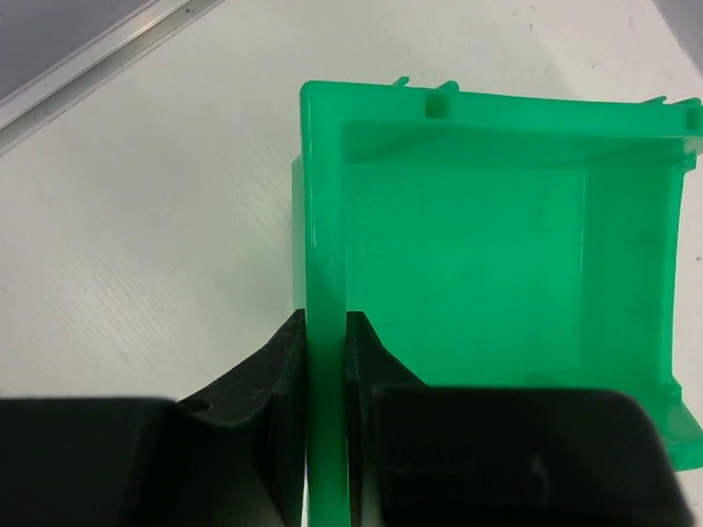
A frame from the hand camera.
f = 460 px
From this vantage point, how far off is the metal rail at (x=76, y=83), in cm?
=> Depth: 25.5 centimeters.
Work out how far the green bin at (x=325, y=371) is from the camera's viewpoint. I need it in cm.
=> Depth: 11.8 centimeters.
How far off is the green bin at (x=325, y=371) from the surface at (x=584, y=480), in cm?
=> Just about 9.2 centimeters.
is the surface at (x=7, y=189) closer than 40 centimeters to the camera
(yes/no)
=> Yes
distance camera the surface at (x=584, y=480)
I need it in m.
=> Somewhere near 0.030 meters.
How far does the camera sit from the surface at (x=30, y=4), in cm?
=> 25.2 centimeters.
